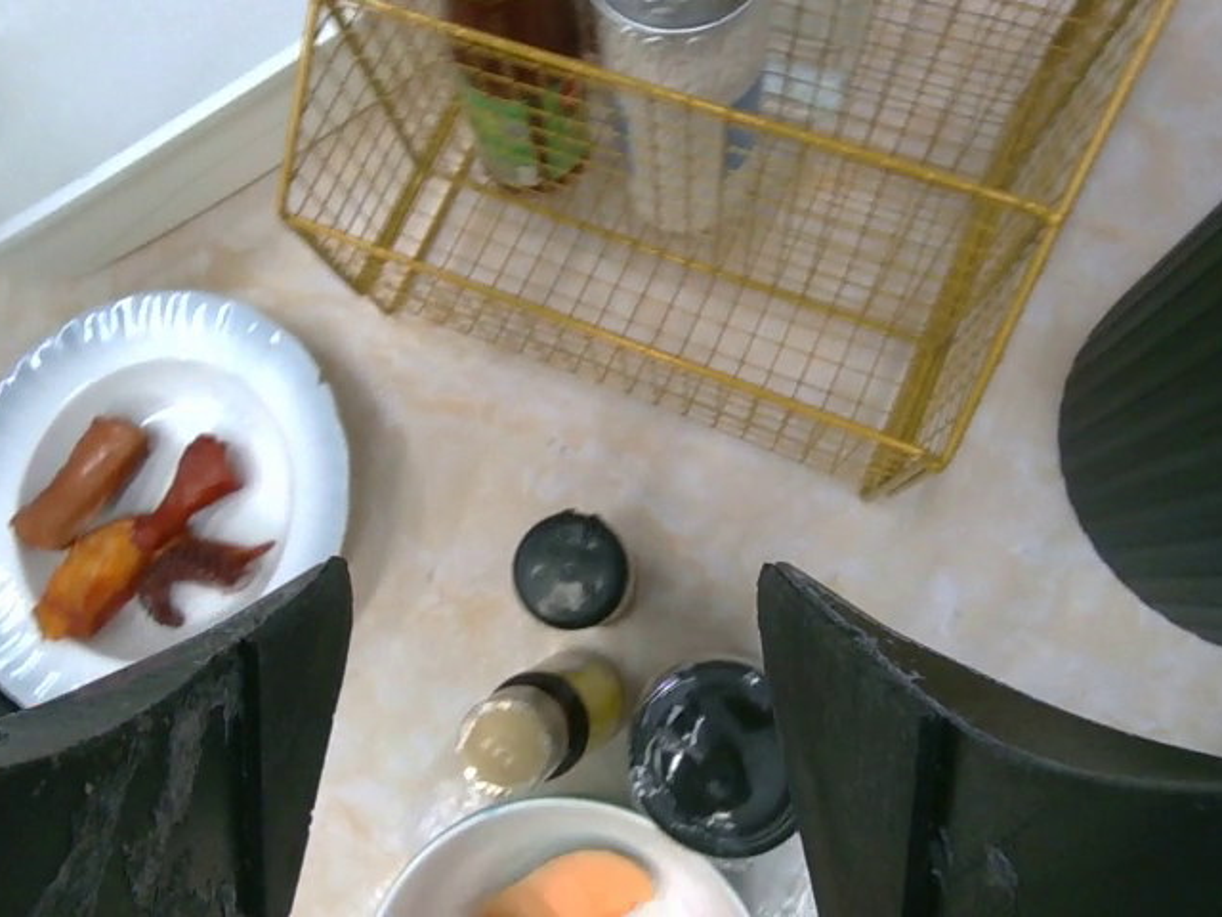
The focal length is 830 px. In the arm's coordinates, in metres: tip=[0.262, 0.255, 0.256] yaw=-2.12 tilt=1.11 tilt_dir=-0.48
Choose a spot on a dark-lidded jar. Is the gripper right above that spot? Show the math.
Dark-lidded jar: pixel (522, 100)
Where the gripper would land: (613, 621)
Error right in the picture ≈ -0.031 m
Error up in the picture ≈ 0.190 m
Picture right, in the arm's axes = (cos(yaw), sin(yaw)) = (cos(-2.12), sin(-2.12)) = (-0.522, -0.853)
Picture up, in the arm's axes = (-sin(yaw), cos(yaw)) = (0.853, -0.522)
Move = error right × picture right + error up × picture up = -0.031 × (-0.522, -0.853) + 0.190 × (0.853, -0.522) = (0.178, -0.073) m
Target = tip + move = (0.262, 0.255) + (0.178, -0.073) = (0.440, 0.182) m
Distance to move = √(0.178² + (-0.073)²) = 0.192 m
Lined up (within 0.02 m)? 0.192 ≥ 0.02, so no
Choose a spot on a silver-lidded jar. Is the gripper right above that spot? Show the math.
Silver-lidded jar: pixel (678, 42)
Where the gripper would land: (613, 621)
Error right in the picture ≈ 0.027 m
Error up in the picture ≈ 0.167 m
Picture right, in the arm's axes = (cos(yaw), sin(yaw)) = (cos(-2.12), sin(-2.12)) = (-0.522, -0.853)
Picture up, in the arm's axes = (-sin(yaw), cos(yaw)) = (0.853, -0.522)
Move = error right × picture right + error up × picture up = 0.027 × (-0.522, -0.853) + 0.167 × (0.853, -0.522) = (0.128, -0.110) m
Target = tip + move = (0.262, 0.255) + (0.128, -0.110) = (0.390, 0.145) m
Distance to move = √(0.128² + (-0.110)²) = 0.169 m
Lined up (within 0.02 m)? 0.169 ≥ 0.02, so no
